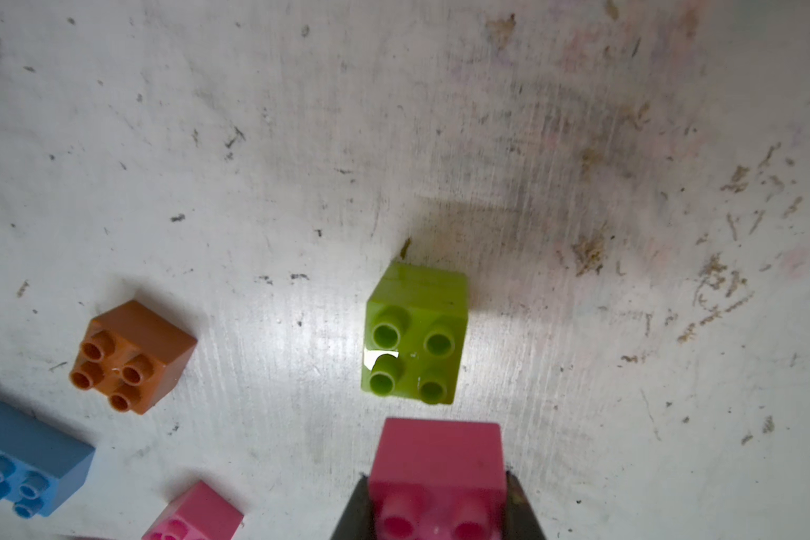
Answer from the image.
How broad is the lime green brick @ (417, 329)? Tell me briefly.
The lime green brick @ (417, 329): about 3.2 centimetres.
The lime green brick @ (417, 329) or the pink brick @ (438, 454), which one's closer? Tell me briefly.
The pink brick is closest.
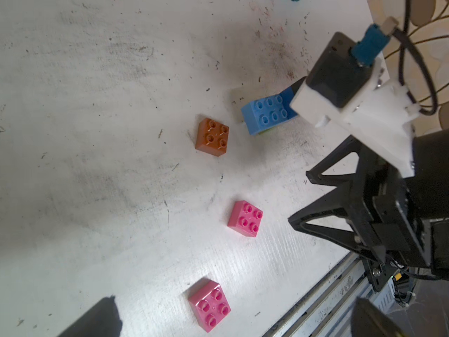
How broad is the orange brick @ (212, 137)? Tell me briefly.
The orange brick @ (212, 137): about 3.6 centimetres.
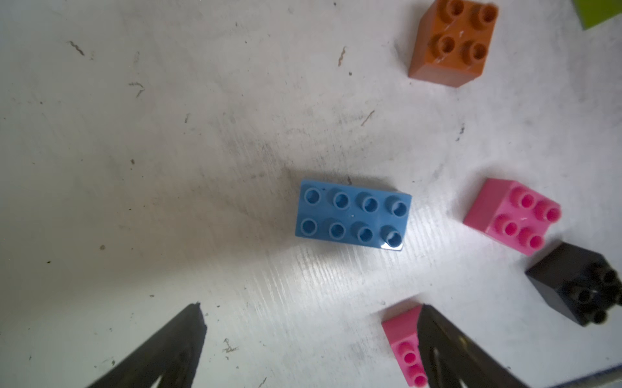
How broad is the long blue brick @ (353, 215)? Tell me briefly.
The long blue brick @ (353, 215): about 3.1 centimetres.
